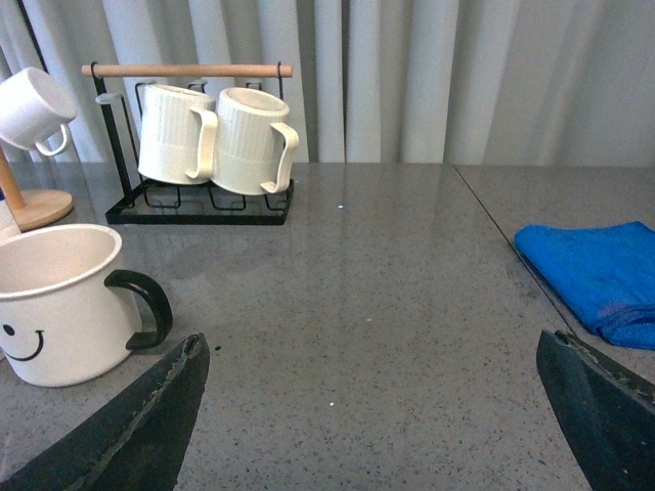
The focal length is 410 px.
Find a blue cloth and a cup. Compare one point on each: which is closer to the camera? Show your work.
Blue cloth: at (599, 270), depth ~ 38.8 cm
Cup: at (64, 301), depth ~ 25.3 cm
Depths: 25.3 < 38.8
Closer to the camera: cup
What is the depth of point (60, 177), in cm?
65.6
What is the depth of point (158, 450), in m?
0.075
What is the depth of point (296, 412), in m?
0.272
